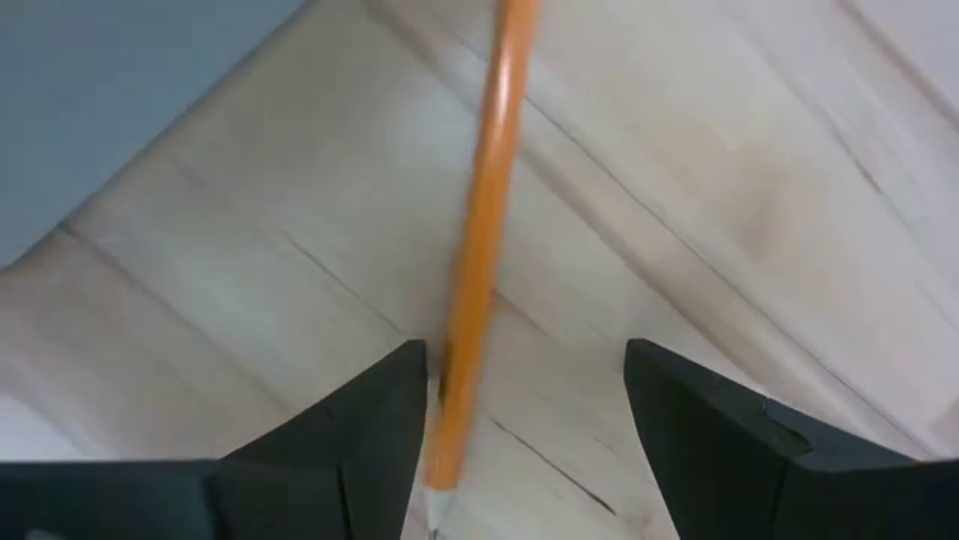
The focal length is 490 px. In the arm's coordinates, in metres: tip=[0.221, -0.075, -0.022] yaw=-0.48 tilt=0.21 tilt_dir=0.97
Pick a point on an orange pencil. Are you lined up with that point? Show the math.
Orange pencil: at (471, 308)
Going straight down, the gripper lands at: (528, 355)
Error right in the image ≈ -0.013 m
Error up in the image ≈ 0.011 m
Image right, in the arm's axes = (cos(yaw), sin(yaw)) = (cos(-0.48), sin(-0.48)) = (0.887, -0.462)
Image up, in the arm's axes = (-sin(yaw), cos(yaw)) = (0.462, 0.887)
Move = error right × image right + error up × image up = -0.013 × (0.887, -0.462) + 0.011 × (0.462, 0.887) = (-0.006, 0.016) m
Goal = tip + move = (0.221, -0.075) + (-0.006, 0.016) = (0.215, -0.059) m
Length of the move = √((-0.006)² + 0.016²) = 0.017 m
Lined up (within 0.02 m)? 0.017 < 0.02, so yes
